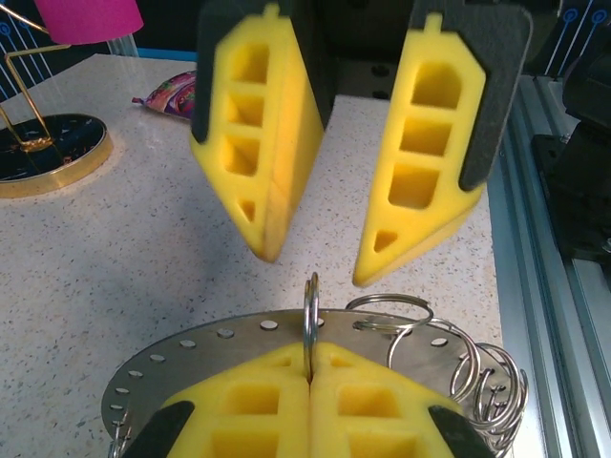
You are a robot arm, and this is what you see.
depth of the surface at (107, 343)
about 10.6 inches

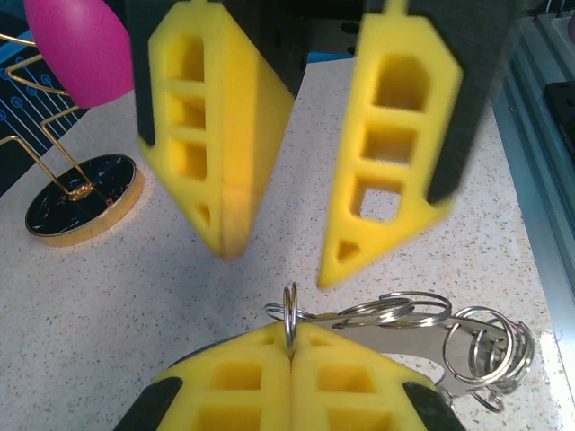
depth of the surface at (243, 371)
about 2.8 inches

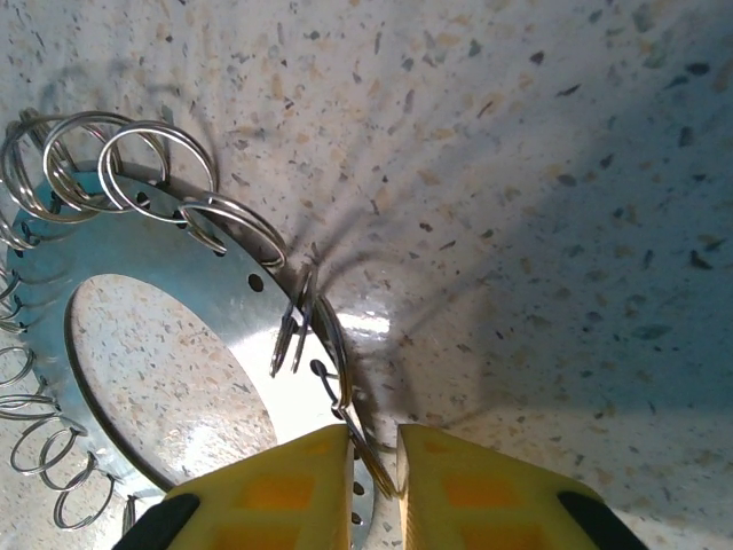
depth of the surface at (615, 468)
about 3.2 inches

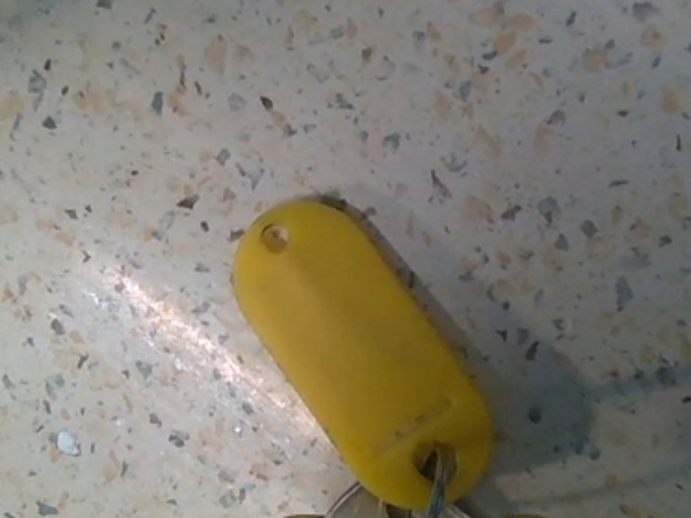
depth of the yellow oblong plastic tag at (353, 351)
about 4.0 inches

